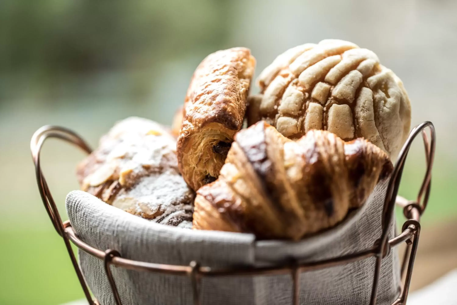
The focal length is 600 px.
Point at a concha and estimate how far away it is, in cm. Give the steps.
Location: (333, 95)
Edges: (257, 80), (410, 110)
Apparent span = sqrt((410 - 257)**2 + (110 - 80)**2) = 156 px
Actual span ~ 10.9 cm
Distance = focal length * actual span / apparent span = 600 * 10.9 / 156 = 41.9 cm
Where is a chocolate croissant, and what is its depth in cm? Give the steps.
Location: (289, 183)
Edges: (195, 204), (390, 161)
Apparent span = sqrt((390 - 195)**2 + (204 - 161)**2) = 200 px
Actual span ~ 11.6 cm
Distance = focal length * actual span / apparent span = 600 * 11.6 / 200 = 34.8 cm
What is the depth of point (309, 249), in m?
0.342
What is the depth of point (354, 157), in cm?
35.6
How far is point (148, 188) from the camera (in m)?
0.450
